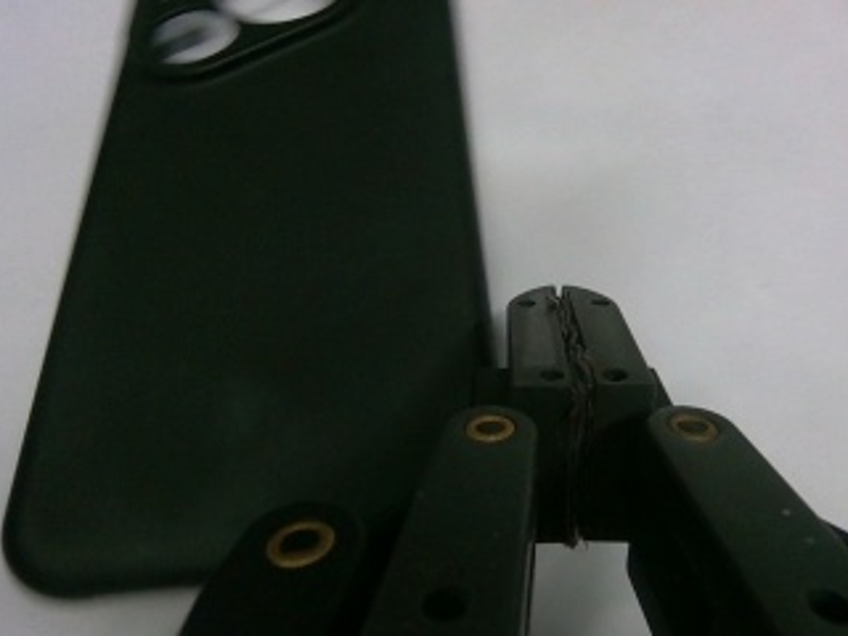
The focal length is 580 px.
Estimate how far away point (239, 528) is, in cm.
8.3
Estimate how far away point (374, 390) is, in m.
0.093
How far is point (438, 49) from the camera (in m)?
0.139
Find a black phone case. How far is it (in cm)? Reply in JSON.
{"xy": [266, 351], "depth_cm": 9.5}
